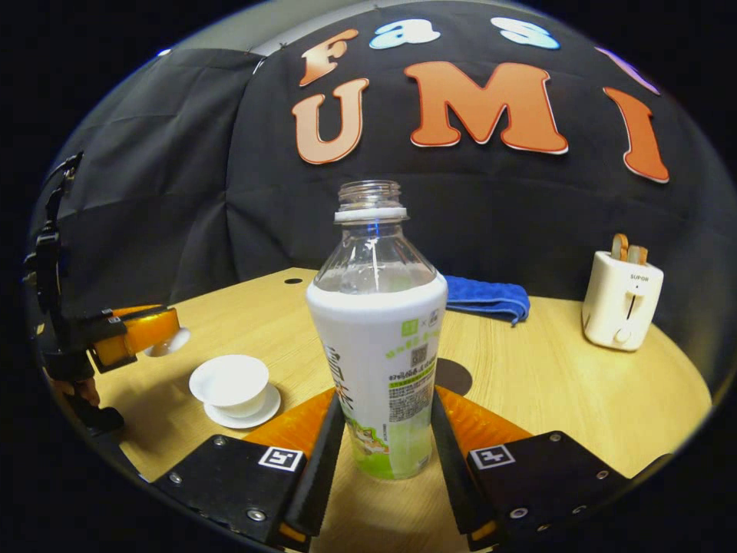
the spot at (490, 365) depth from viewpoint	11 in
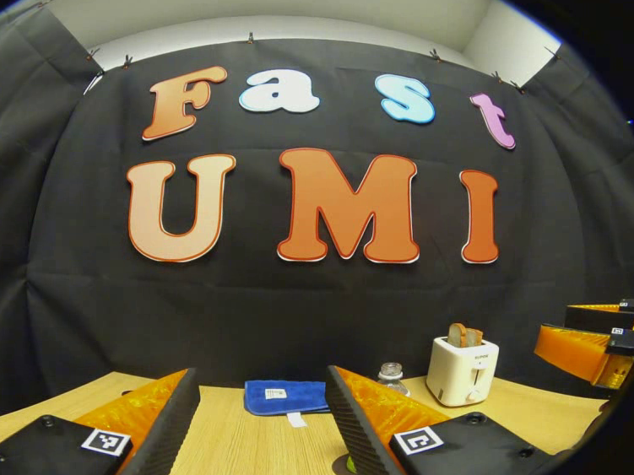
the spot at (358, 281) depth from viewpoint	26 in
